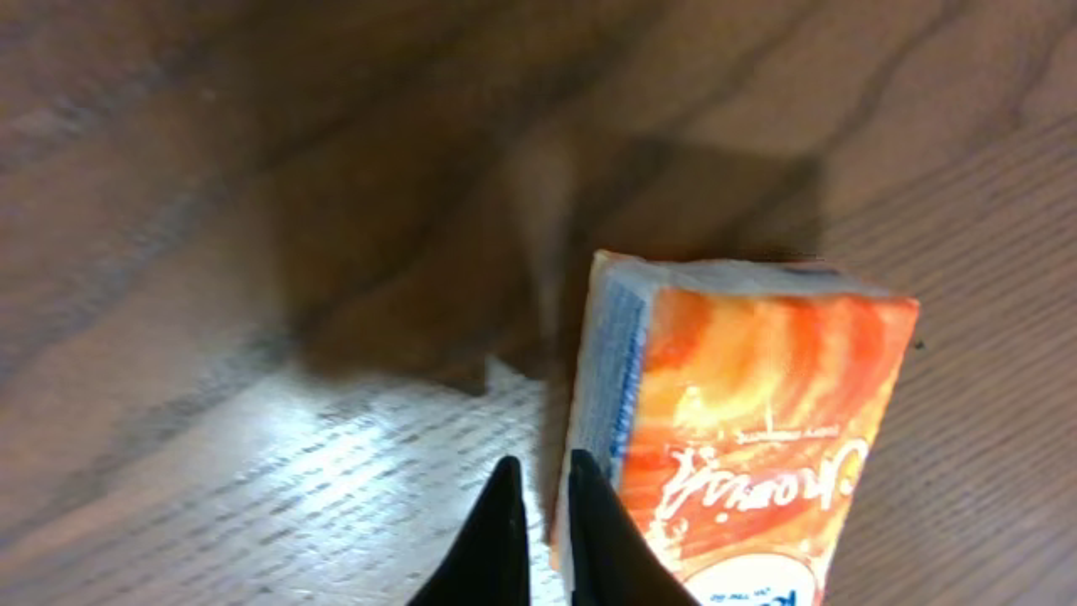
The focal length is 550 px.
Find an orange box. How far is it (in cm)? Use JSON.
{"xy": [742, 352], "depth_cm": 9.2}
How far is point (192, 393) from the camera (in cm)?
9.8
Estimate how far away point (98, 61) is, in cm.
8.0
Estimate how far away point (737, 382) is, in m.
0.093
